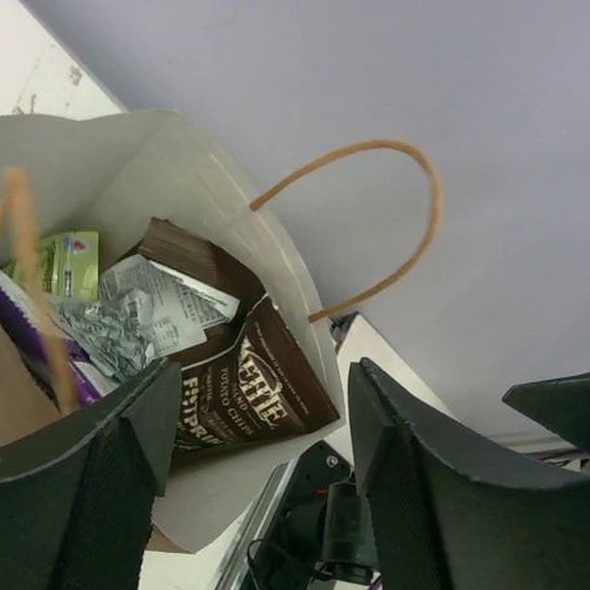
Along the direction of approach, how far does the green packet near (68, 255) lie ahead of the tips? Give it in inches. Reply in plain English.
Moving straight along its axis, the tool tip reaches the level of the green packet near (68, 255) after 7.1in.
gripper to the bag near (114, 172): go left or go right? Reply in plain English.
Compared with the jaws, the bag near (114, 172) is off to the left.
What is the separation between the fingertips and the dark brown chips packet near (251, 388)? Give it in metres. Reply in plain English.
From the fingertips, the distance to the dark brown chips packet near (251, 388) comes to 0.147m.
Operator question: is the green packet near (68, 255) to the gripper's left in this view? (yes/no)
Yes
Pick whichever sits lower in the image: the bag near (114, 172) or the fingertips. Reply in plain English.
The fingertips are lower in the image.
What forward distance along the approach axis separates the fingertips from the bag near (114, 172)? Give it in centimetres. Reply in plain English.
For the fingertips to be even with the bag near (114, 172), the arm must advance 18.1cm.
